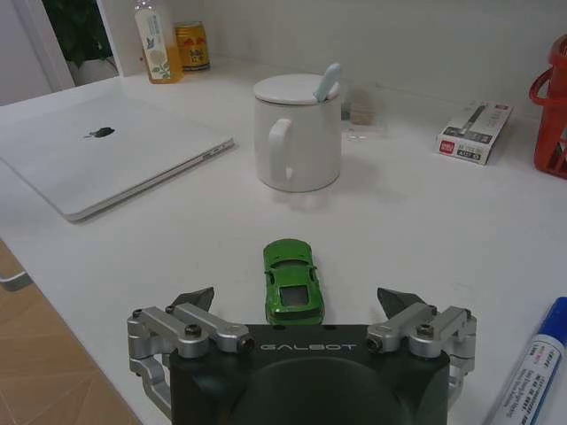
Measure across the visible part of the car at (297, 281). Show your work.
Real size ~ 3.6 cm
Edges: (266, 283), (318, 281)
Size in the image = sqrt((318 - 266)**2 + (283 - 281)**2) = 52 px
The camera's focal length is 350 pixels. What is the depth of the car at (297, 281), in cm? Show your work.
Depth = focal length * real size / size in the image = 350 * 3.6 / 52 = 24.2 cm
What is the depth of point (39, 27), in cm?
176.5
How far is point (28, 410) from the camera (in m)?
0.89
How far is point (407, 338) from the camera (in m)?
0.13
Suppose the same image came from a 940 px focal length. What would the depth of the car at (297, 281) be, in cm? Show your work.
Depth = focal length * real size / size in the image = 940 * 3.6 / 52 = 65.1 cm
